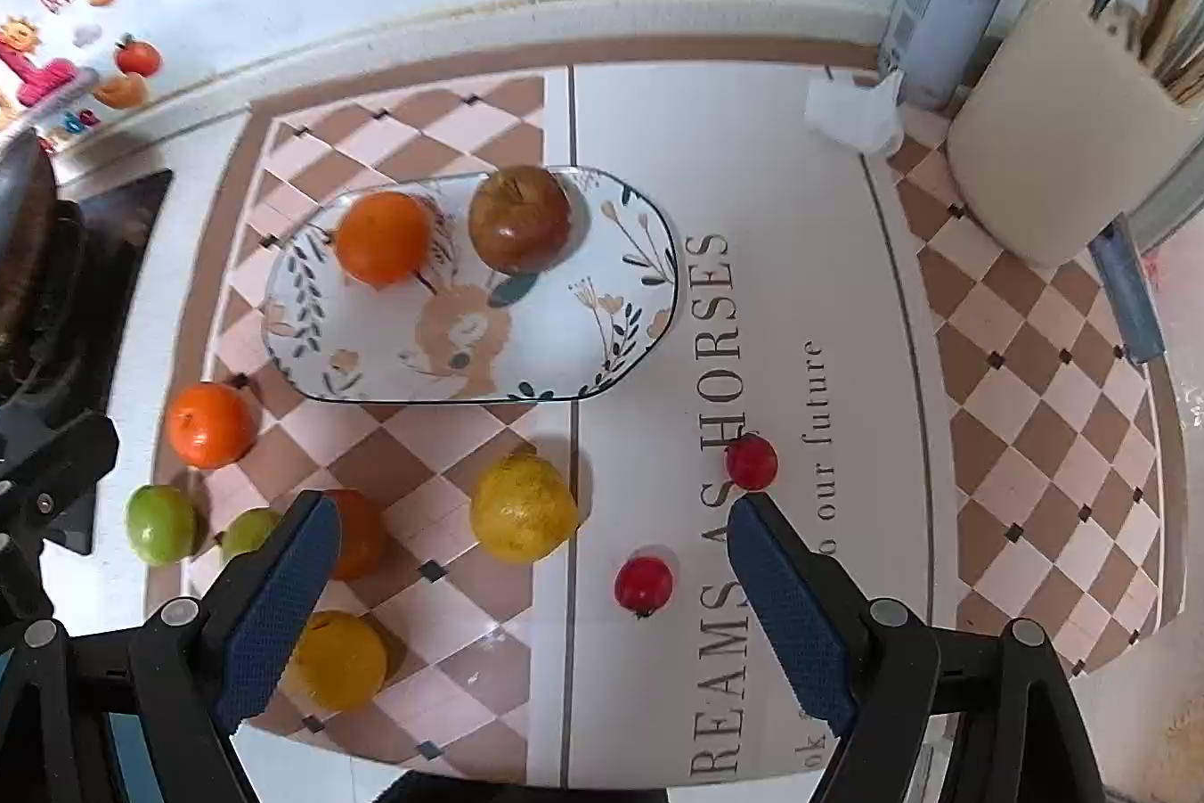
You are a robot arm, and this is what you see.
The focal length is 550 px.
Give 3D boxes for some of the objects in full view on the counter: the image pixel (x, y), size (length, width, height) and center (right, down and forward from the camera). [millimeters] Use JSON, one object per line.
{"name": "small red fruit", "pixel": [752, 462], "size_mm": [28, 28, 23], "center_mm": [85, 36, 307]}

